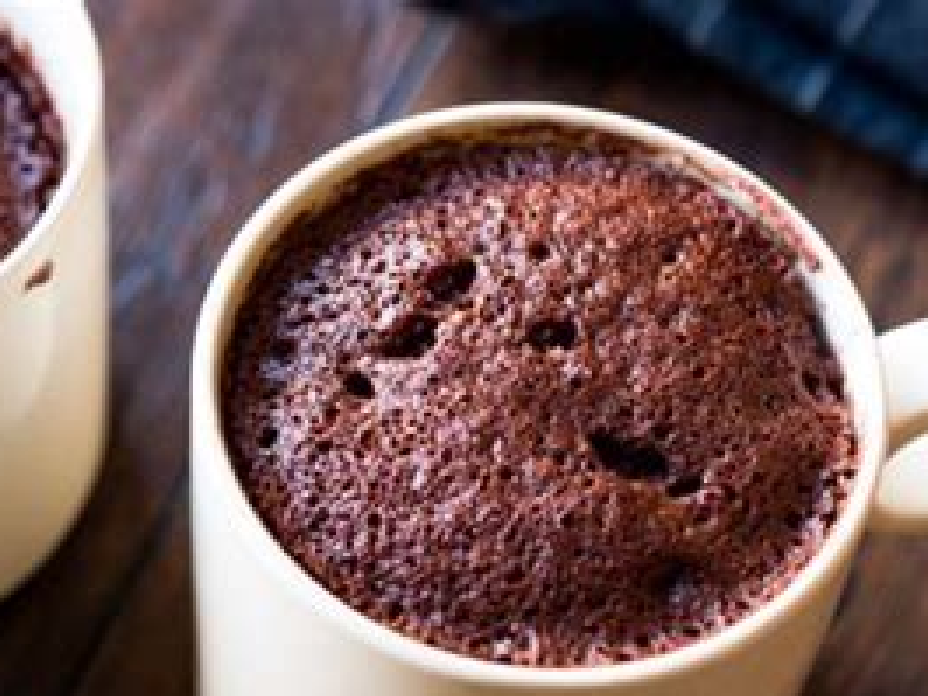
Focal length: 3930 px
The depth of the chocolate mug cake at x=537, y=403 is 47.4 cm.
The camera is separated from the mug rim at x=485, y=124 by 50.0 cm.
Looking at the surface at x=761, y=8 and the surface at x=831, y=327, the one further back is the surface at x=761, y=8.
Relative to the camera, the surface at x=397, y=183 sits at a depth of 49.9 cm.
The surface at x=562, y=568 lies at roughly 46.5 cm from the camera.
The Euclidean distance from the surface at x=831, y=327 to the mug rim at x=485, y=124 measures 5.2 cm.
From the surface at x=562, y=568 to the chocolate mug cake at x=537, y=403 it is 2.2 cm.
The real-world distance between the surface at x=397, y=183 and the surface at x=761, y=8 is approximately 10.4 cm.
